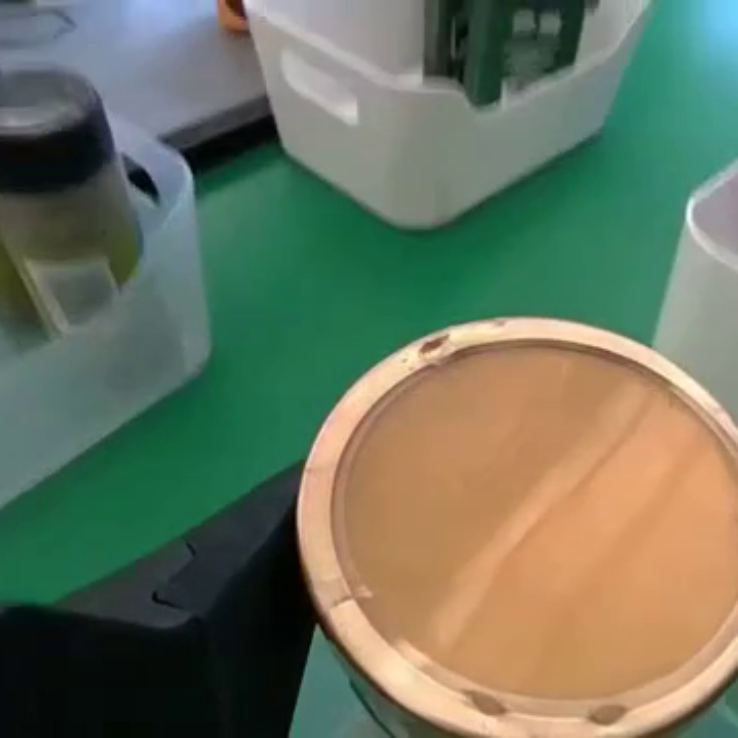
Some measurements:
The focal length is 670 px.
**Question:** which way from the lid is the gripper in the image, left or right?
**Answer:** right

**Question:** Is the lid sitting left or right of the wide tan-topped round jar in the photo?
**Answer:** left

